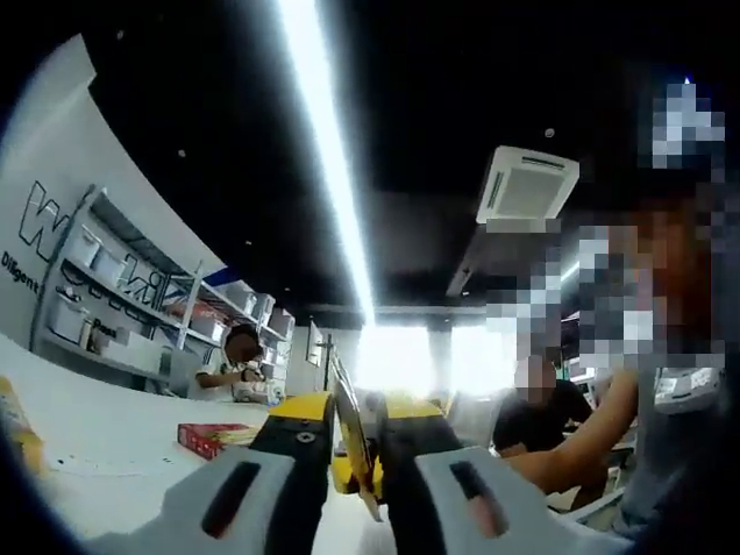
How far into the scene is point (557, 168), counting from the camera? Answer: 1.45 m
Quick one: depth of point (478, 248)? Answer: 3.03 m
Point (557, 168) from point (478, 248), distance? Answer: 1.67 m
